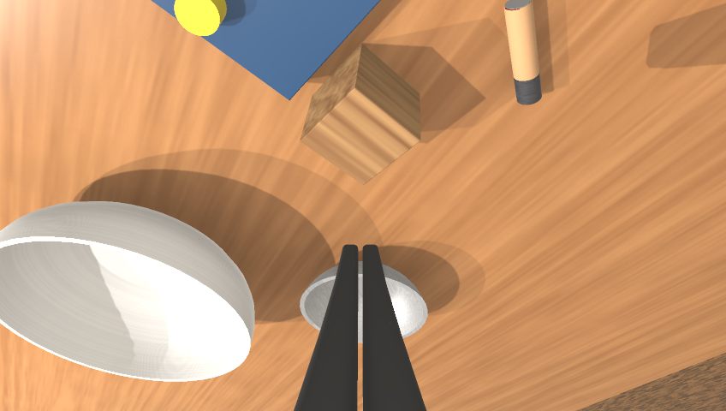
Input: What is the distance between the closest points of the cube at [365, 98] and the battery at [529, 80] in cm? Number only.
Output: 4
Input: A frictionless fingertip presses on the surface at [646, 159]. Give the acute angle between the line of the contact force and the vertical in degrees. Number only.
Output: 0
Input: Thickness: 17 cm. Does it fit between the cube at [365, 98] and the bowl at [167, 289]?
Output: Nope.
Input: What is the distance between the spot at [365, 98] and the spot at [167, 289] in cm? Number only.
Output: 24
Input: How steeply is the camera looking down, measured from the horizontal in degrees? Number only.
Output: 44
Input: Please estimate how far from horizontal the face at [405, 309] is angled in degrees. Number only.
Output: 52
